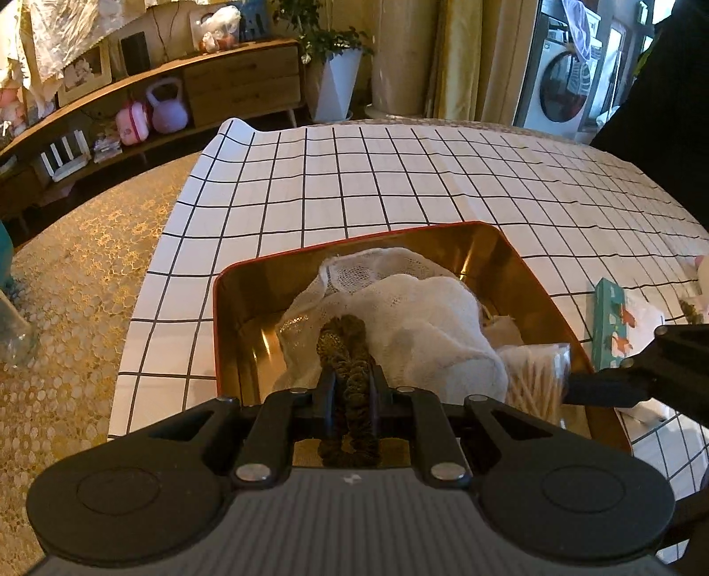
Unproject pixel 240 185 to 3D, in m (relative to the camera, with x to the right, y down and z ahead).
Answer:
(-0.122, -0.121, 0.338)

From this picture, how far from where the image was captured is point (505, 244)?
0.195 m

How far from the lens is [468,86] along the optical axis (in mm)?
1245

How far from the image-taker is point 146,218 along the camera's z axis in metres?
0.309

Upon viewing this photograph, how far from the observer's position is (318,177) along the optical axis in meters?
0.347

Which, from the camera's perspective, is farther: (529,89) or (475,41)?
(529,89)

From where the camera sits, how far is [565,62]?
116.9cm

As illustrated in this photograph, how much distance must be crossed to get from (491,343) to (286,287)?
0.134m

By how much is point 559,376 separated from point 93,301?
35.4 centimetres

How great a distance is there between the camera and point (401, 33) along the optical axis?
116.1 cm

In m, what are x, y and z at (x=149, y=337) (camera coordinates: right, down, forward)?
(-0.148, 0.031, 0.210)

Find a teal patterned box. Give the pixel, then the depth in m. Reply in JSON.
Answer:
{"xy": [613, 327], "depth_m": 0.200}

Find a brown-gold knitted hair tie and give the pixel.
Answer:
[344, 341]

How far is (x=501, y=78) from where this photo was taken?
1189mm

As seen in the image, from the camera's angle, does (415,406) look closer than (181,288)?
Yes

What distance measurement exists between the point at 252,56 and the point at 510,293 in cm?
142.7

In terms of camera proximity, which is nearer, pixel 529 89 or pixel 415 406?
pixel 415 406

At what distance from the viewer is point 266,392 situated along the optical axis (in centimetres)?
19.3

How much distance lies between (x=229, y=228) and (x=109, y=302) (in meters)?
0.134
